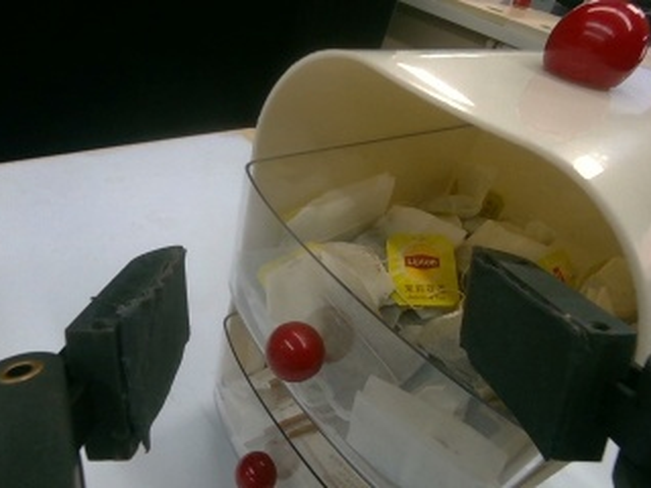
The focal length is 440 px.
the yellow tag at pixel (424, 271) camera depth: 0.175 m
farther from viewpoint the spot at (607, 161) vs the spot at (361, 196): The spot at (361, 196)
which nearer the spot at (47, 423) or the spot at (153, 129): The spot at (47, 423)
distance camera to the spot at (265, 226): 0.157 m
